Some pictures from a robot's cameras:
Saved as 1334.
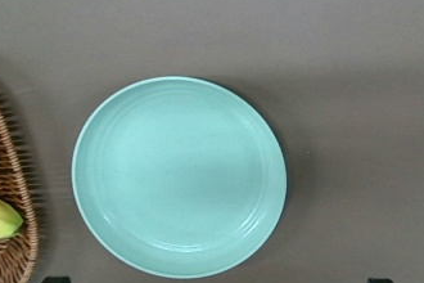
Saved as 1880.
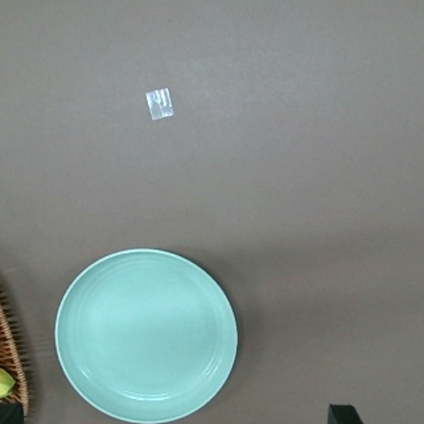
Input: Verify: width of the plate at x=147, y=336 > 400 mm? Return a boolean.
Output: False
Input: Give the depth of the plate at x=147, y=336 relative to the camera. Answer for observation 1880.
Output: 577 mm.
